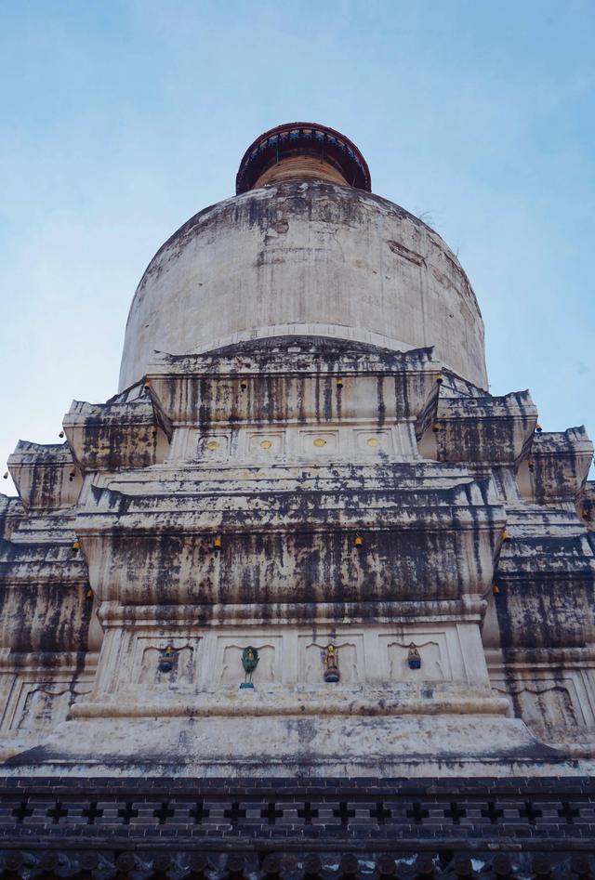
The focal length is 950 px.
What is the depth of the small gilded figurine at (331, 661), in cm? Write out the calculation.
Edge pixels: (332, 644), (331, 683)
Physical size ≈ 38.6 cm
Size in pixels = √((332 - 331)² + (683 - 644)²) = 39 px
Depth = focal length · physical size / size in pixels = 950 · 38.6 / 39 = 940.3 cm
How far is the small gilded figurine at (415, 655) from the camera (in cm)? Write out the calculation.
Edge pixels: (412, 642), (412, 670)
Physical size ≈ 27.2 cm
Size in pixels = 670 - 642 = 28 px
Depth = focal length · physical size / size in pixels = 950 · 27.2 / 28 = 922.9 cm
